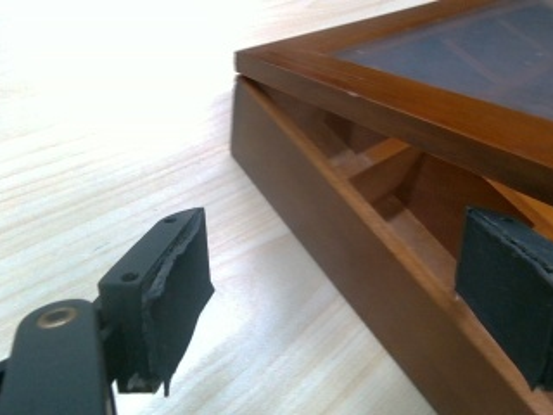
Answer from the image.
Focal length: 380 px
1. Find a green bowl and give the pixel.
This photo doesn't show any green bowl.
2. Which is closest to the camera between the point at column 159, row 332 and the point at column 2, row 56?
The point at column 159, row 332.
3. From this vantage point, how far off is the point at column 128, row 306?
6.4cm.
4. depth from camera for the box at column 320, row 234
17.2cm.
